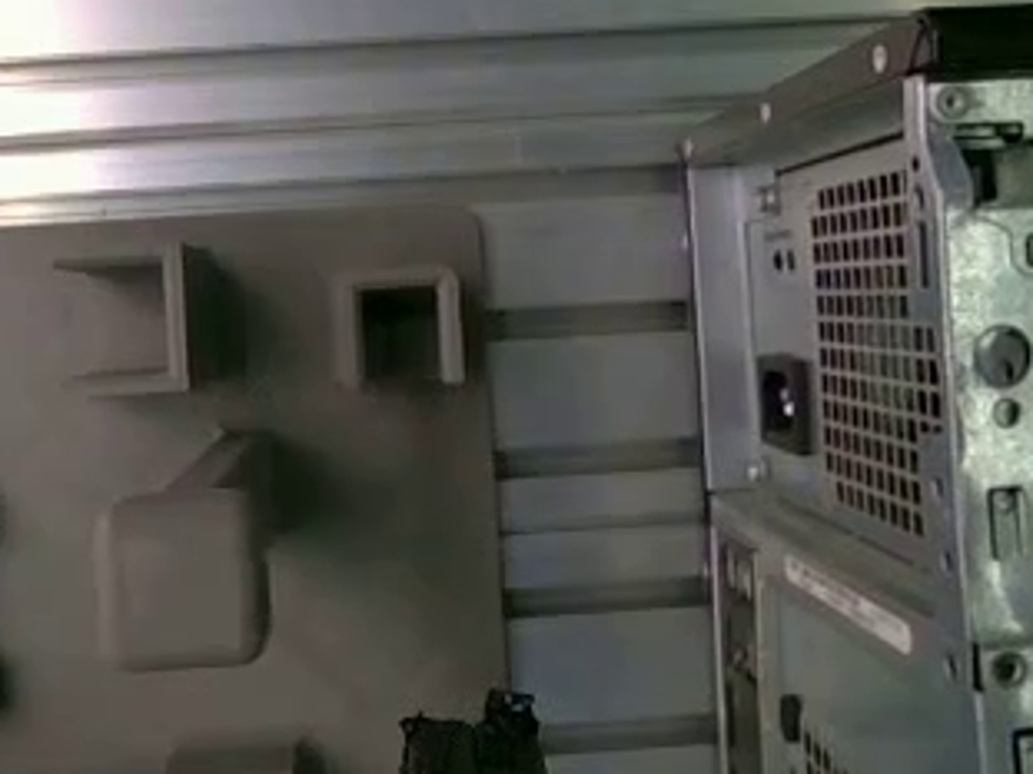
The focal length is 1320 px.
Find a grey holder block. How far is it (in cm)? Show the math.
Position in the image: (181, 549)
Endpoints: (181, 476), (181, 666)
Apparent size = 666 − 476 = 190 px
True size ≈ 3.3 cm
Depth = focal length × true size / apparent size = 1320 × 3.3 / 190 = 22.9 cm
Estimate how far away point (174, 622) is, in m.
0.230
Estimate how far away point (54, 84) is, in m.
0.379
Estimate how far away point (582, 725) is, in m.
0.375
